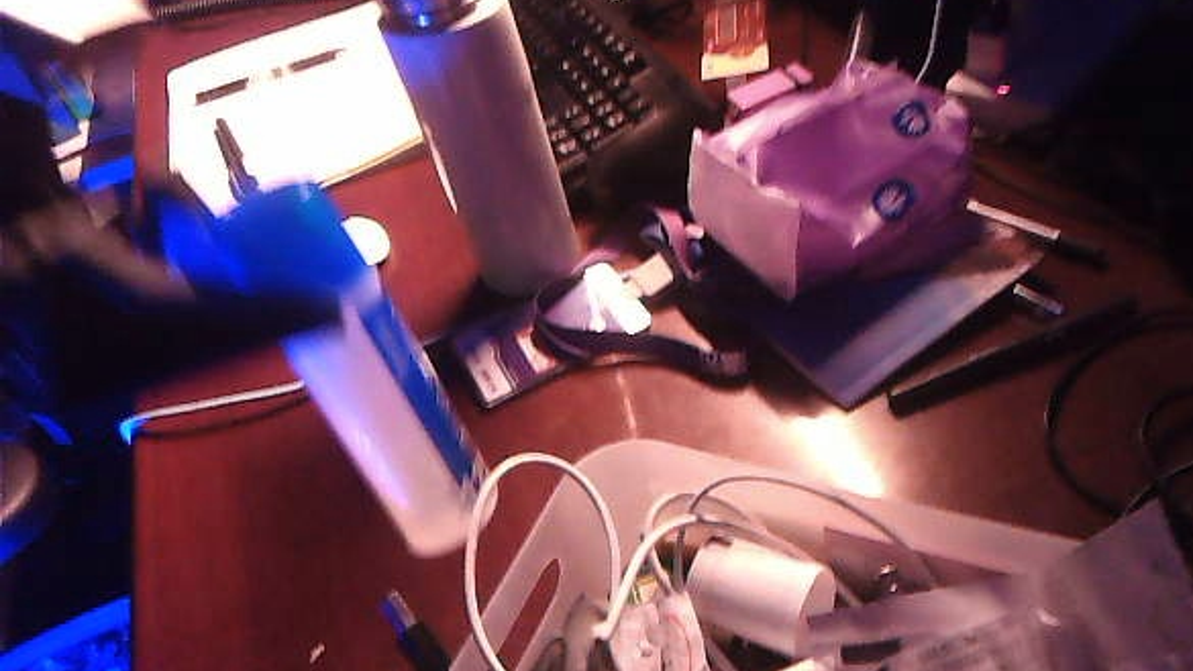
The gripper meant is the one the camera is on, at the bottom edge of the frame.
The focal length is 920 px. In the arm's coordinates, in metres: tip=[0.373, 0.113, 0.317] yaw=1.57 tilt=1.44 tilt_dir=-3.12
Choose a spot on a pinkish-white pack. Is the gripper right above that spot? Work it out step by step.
Pinkish-white pack: pixel (837, 198)
Going straight down, the gripper lands: below the picture
Error right in the picture ~ 0.062 m
Error up in the picture ~ 0.360 m
Picture right, in the arm's axes = (cos(yaw), sin(yaw)) = (cos(1.57), sin(1.57)) = (0.001, 1.000)
Picture up, in the arm's axes = (-sin(yaw), cos(yaw)) = (-1.000, 0.001)
Move = error right * picture right + error up * picture up = 0.062 * (0.001, 1.000) + 0.360 * (-1.000, 0.001) = (-0.360, 0.062) m
Goal = tip + move = (0.373, 0.113) + (-0.360, 0.062) = (0.013, 0.175) m
Distance to move = sqrt((-0.360)**2 + 0.062**2) = 0.365 m
Lined up (within 0.02 m)? 0.365 >= 0.02, so no
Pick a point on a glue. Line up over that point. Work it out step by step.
Glue: pixel (378, 400)
Going straight down, the gripper lands: below the picture
Error right in the picture ~ -0.115 m
Error up in the picture ~ 0.173 m
Picture right, in the arm's axes = (cos(yaw), sin(yaw)) = (cos(1.57), sin(1.57)) = (0.001, 1.000)
Picture up, in the arm's axes = (-sin(yaw), cos(yaw)) = (-1.000, 0.001)
Move = error right * picture right + error up * picture up = -0.115 * (0.001, 1.000) + 0.173 * (-1.000, 0.001) = (-0.173, -0.115) m
Goal = tip + move = (0.373, 0.113) + (-0.173, -0.115) = (0.200, -0.002) m
Distance to move = sqrt((-0.173)**2 + (-0.115)**2) = 0.208 m
Lined up before moving (within 0.02 m)? 0.208 >= 0.02, so no
